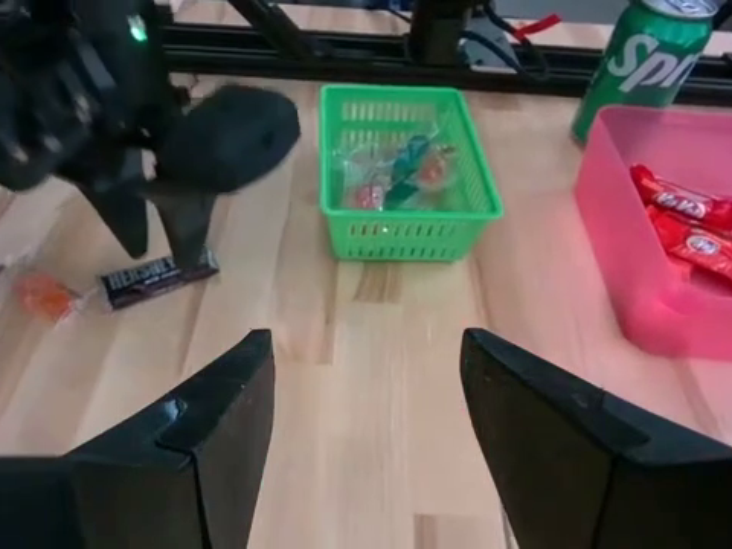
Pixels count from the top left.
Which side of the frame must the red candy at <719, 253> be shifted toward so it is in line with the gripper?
left

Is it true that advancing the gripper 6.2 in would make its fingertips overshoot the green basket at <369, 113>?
No

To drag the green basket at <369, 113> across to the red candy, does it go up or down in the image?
down

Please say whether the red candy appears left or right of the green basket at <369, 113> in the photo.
right

